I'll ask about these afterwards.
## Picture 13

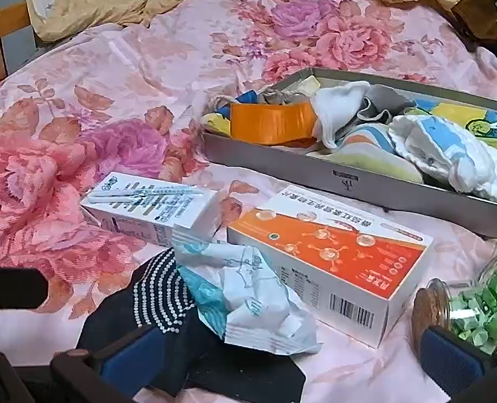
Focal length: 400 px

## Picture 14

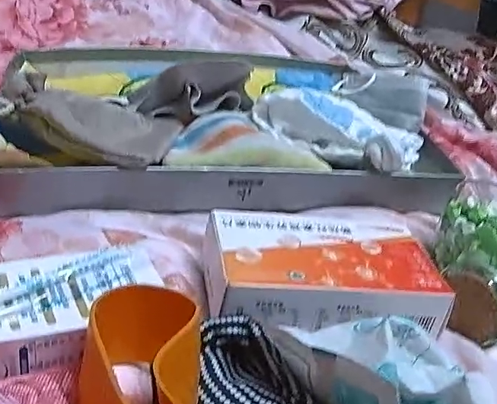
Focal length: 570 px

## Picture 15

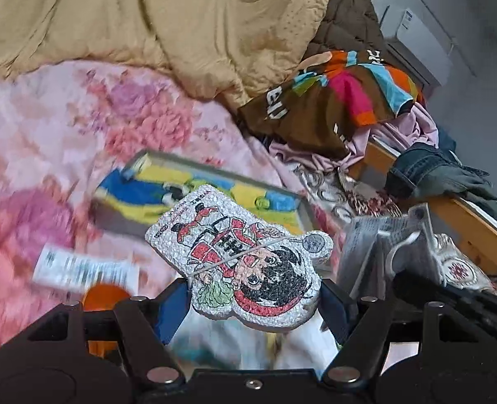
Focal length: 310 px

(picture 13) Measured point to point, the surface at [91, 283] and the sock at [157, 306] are 6.0 centimeters apart.
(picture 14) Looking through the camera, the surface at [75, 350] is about 22.9 centimeters away.
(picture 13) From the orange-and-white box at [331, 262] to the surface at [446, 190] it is 12.8 centimeters.
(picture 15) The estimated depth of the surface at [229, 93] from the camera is 84.3 centimeters.
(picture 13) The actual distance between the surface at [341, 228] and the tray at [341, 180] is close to 9.1 centimeters.
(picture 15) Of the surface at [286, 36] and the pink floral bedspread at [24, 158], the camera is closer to the pink floral bedspread at [24, 158].
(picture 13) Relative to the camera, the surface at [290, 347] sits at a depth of 20.9 centimeters.
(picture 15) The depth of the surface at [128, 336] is 7.2 centimeters.
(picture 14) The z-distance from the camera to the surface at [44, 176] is 34.1 centimeters.
